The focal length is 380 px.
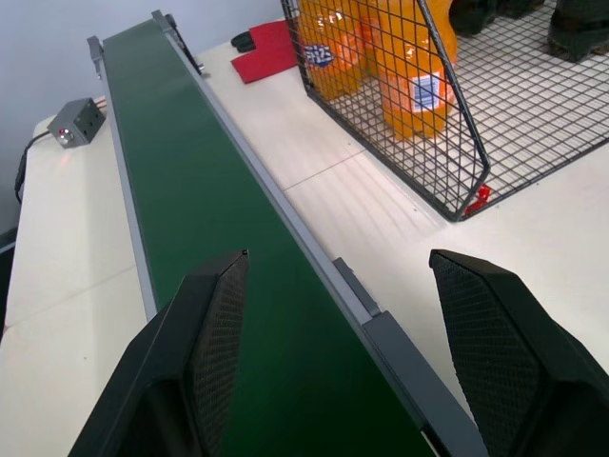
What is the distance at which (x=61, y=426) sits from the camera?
0.804 feet

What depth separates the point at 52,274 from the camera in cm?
34.5

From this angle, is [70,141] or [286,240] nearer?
[286,240]

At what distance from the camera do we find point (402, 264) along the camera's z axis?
0.260 m

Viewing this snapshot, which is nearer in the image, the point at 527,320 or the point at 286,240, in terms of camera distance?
the point at 527,320

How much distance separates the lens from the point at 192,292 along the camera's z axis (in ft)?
0.243

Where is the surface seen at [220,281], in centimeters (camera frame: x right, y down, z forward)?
(-1.7, 1.0, 7.8)

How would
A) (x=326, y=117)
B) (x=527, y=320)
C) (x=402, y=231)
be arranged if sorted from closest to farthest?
(x=527, y=320), (x=402, y=231), (x=326, y=117)

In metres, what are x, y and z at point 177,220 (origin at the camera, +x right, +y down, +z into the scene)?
(-0.076, -0.006, 0.224)

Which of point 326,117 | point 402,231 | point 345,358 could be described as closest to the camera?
point 345,358

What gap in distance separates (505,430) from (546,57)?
0.432 meters

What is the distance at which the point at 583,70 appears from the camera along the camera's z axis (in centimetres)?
35.0

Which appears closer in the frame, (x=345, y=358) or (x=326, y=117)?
(x=345, y=358)

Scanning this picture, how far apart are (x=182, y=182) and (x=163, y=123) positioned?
94mm

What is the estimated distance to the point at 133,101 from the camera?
1.182ft

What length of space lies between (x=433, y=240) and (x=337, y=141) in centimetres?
14.9

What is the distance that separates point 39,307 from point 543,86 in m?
0.499

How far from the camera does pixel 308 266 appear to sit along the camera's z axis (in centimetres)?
18.2

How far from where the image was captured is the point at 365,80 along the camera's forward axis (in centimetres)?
42.4

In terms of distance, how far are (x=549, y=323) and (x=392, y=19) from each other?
0.252 meters

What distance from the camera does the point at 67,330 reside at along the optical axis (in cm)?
29.8

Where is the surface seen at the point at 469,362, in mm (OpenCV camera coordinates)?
(36, 29, 83)

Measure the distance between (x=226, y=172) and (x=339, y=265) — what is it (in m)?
0.106
